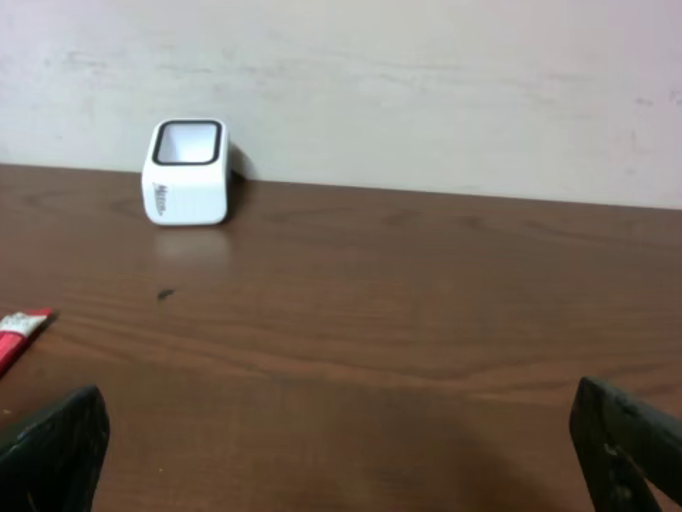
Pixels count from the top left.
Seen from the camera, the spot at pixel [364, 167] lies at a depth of 59.5 cm.
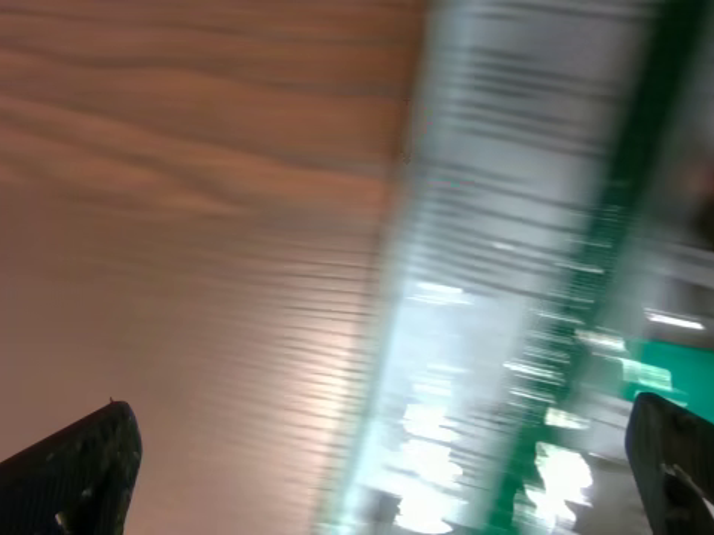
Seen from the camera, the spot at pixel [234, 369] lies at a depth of 20.4 cm.
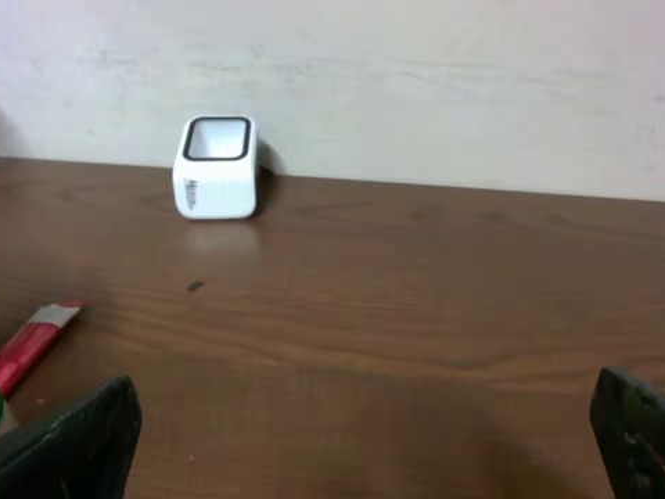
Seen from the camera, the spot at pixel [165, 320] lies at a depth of 36.9 cm.
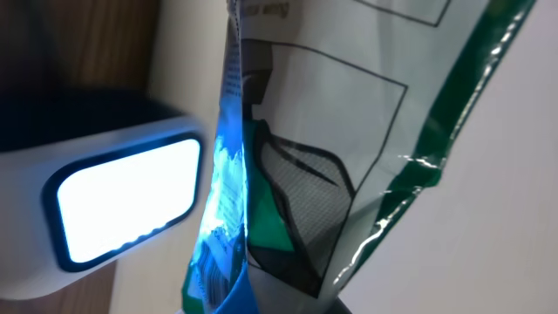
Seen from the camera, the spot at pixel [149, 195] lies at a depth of 16.2 cm.
